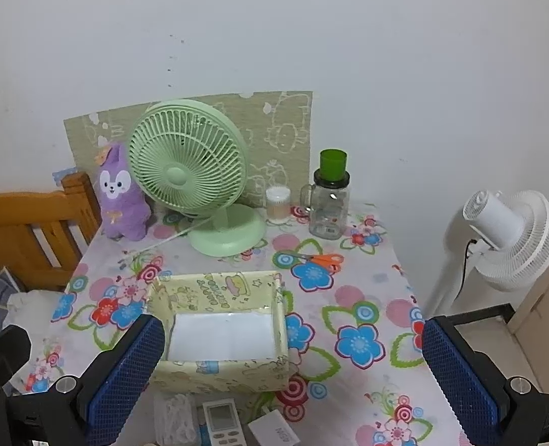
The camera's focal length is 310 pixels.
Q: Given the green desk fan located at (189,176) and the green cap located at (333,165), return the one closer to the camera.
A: green desk fan
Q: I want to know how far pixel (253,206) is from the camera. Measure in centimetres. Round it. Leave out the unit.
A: 78
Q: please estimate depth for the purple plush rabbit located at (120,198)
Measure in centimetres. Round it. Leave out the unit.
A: 63
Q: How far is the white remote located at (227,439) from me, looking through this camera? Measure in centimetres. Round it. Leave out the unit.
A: 32
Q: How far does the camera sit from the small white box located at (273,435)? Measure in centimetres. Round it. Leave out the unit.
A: 32
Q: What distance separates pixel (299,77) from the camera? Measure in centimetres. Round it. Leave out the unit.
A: 60
